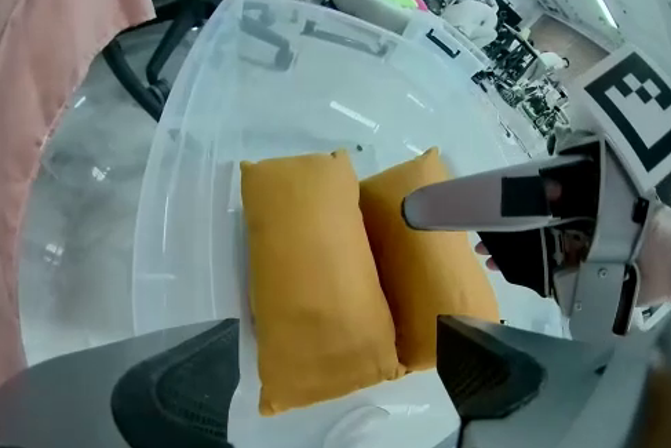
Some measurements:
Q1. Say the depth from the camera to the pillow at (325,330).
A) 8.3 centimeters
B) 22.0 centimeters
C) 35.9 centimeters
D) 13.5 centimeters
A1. B

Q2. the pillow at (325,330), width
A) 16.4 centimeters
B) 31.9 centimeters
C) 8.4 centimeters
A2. A

